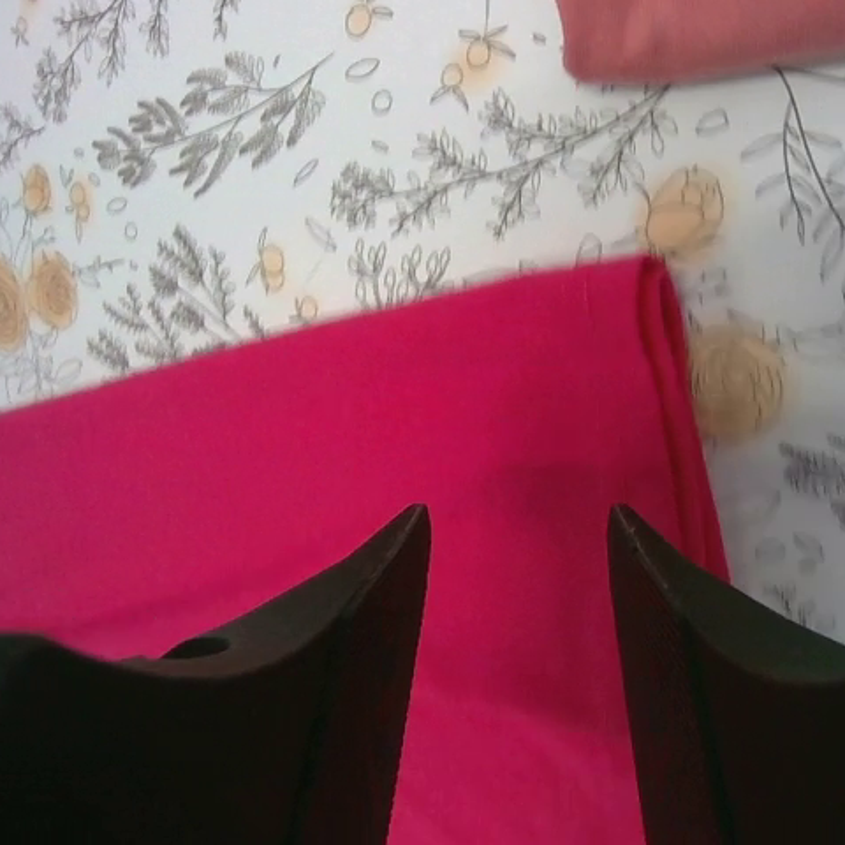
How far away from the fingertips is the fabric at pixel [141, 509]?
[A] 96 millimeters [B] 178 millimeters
B
